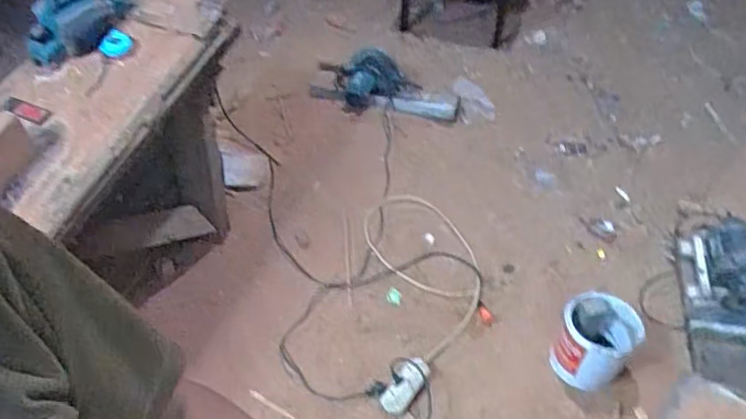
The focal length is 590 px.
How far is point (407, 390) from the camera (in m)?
1.53
